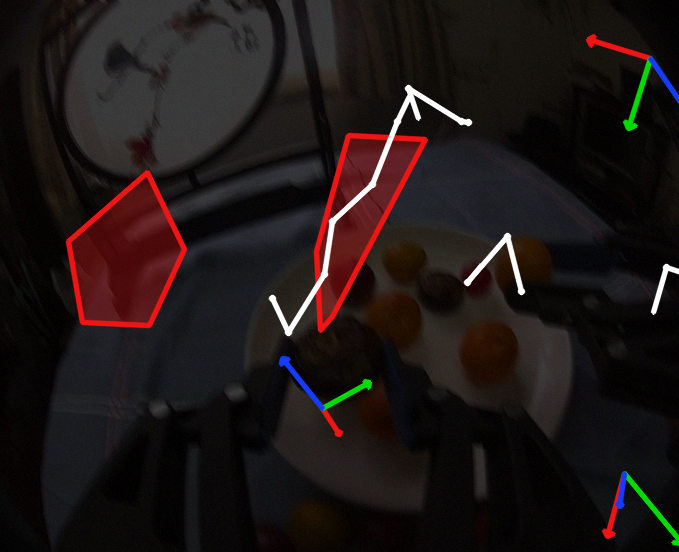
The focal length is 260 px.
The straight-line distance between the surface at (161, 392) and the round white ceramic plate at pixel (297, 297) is 16.4 centimeters.
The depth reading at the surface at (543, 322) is 8.6 centimeters.
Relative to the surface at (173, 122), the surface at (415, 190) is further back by 16.9 centimeters.
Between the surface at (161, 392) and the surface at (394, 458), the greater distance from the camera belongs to the surface at (161, 392).
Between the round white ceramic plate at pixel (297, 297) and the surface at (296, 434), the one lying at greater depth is the round white ceramic plate at pixel (297, 297).
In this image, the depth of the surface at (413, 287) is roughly 24.0 centimeters.
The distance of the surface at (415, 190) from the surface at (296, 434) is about 37.5 centimeters.
